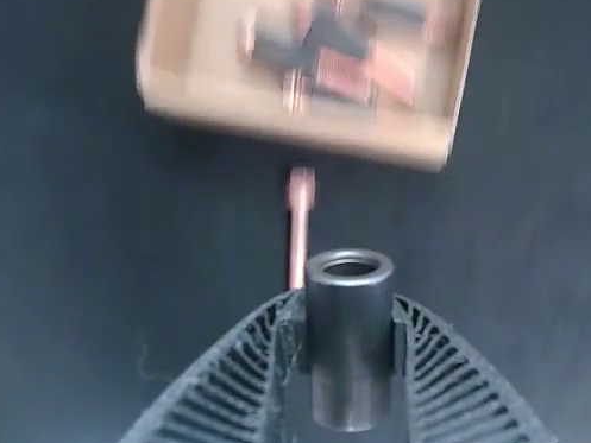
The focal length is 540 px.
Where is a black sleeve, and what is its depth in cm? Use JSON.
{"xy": [347, 355], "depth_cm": 11.9}
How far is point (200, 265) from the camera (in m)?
0.31
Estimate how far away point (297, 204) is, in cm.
31.0
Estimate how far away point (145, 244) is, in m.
0.31
